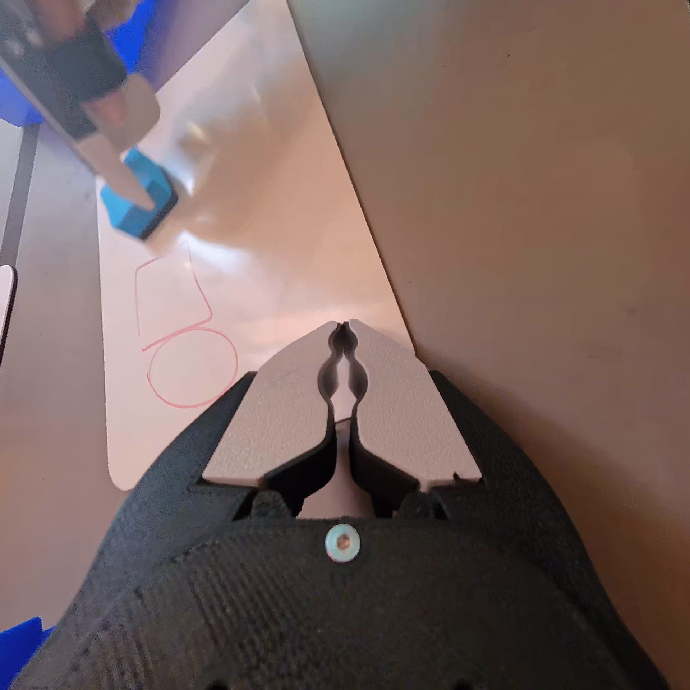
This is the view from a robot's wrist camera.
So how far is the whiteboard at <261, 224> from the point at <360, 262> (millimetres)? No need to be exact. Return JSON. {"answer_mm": 77}
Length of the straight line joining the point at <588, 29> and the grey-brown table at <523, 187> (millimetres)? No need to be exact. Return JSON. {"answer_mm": 73}
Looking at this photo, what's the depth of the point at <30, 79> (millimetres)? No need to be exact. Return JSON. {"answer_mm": 133}
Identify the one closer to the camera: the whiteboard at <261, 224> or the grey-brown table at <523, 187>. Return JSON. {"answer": "grey-brown table"}
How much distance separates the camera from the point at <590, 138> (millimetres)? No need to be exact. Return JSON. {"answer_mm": 119}
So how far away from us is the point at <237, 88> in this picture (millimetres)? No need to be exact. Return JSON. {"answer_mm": 216}
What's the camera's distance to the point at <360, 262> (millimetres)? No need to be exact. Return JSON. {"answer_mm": 153}
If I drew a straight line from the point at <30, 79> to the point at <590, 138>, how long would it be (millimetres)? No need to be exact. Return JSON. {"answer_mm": 249}
